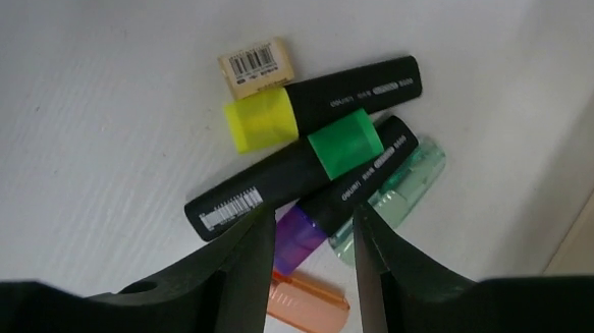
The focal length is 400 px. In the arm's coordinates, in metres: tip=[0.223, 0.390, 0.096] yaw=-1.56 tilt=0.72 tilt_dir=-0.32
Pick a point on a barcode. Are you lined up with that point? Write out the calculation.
Barcode: at (250, 199)
Where the gripper would land if it went straight down: (287, 177)
Error right in the picture ≈ -0.019 m
Error up in the picture ≈ -0.011 m
Picture right, in the arm's axes = (cos(yaw), sin(yaw)) = (cos(-1.56), sin(-1.56)) = (0.011, -1.000)
Picture up, in the arm's axes = (-sin(yaw), cos(yaw)) = (1.000, 0.011)
Move = error right · picture right + error up · picture up = -0.019 · (0.011, -1.000) + (-0.011) · (1.000, 0.011) = (-0.011, 0.019) m
Goal = tip + move = (0.223, 0.390) + (-0.011, 0.019) = (0.212, 0.409) m
Length of the move = √((-0.011)² + 0.019²) = 0.022 m
Lined up (within 0.02 m)? 0.022 ≥ 0.02, so no
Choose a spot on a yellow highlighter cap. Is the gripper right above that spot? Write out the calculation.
Yellow highlighter cap: at (261, 120)
Where the gripper would land if it went straight down: (287, 177)
Error right in the picture ≈ -0.012 m
Error up in the picture ≈ 0.028 m
Picture right, in the arm's axes = (cos(yaw), sin(yaw)) = (cos(-1.56), sin(-1.56)) = (0.011, -1.000)
Picture up, in the arm's axes = (-sin(yaw), cos(yaw)) = (1.000, 0.011)
Move = error right · picture right + error up · picture up = -0.012 · (0.011, -1.000) + 0.028 · (1.000, 0.011) = (0.028, 0.012) m
Goal = tip + move = (0.223, 0.390) + (0.028, 0.012) = (0.251, 0.402) m
Length of the move = √(0.028² + 0.012²) = 0.030 m
Lined up (within 0.02 m)? 0.030 ≥ 0.02, so no
